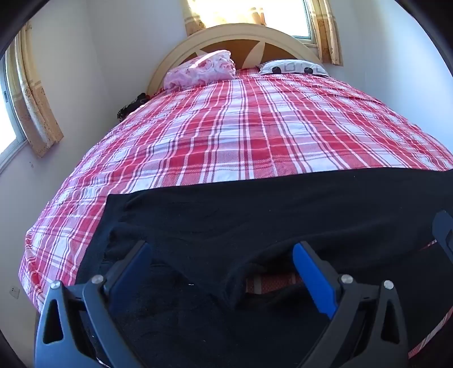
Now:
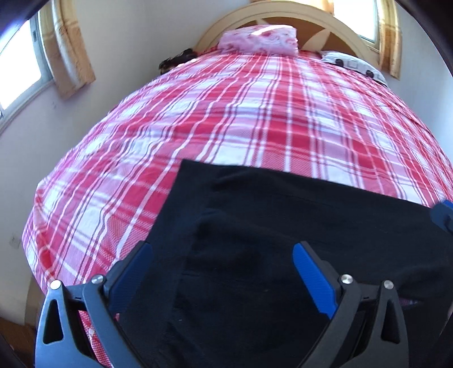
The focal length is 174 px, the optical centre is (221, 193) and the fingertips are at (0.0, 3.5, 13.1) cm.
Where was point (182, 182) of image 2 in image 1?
[108, 209]
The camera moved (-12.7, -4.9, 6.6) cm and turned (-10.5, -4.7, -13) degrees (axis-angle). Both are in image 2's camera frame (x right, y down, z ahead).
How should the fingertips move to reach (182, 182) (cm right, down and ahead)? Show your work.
Same point in image 1: (108, 209)
Lens distortion: too large to triangulate
Depth by eye ≈ 20.6 cm
Right of the camera = (x - centre x) * depth / focal length = (182 - 221) * 20.6 / 174 = -4.6 cm
Down from the camera = (y - centre y) * depth / focal length = (182 - 193) * 20.6 / 174 = -1.3 cm
Offset = (right, down, depth) - fingertips = (-4.6, -1.3, 20.6) - (0.0, 3.5, 13.1) = (-4.6, -4.8, 7.5) cm
Would the fingertips close on that exact spot? no
